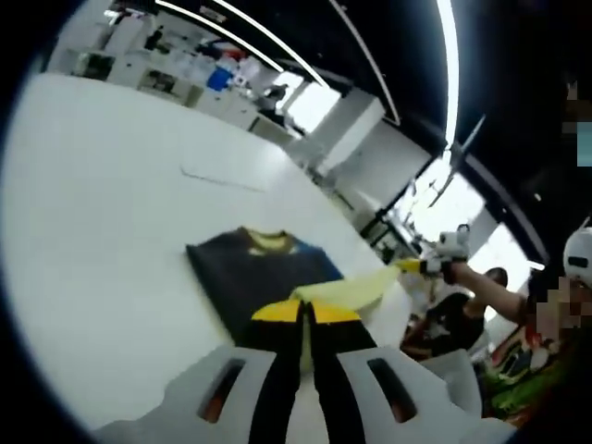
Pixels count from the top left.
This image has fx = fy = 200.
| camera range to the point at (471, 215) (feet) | 11 |
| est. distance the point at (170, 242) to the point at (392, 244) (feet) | 8 |
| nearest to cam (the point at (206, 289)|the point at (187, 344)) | point at (187, 344) |
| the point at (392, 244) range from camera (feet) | 8 |
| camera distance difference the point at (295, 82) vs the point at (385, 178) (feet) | 3 |
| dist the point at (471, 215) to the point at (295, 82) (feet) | 20 |
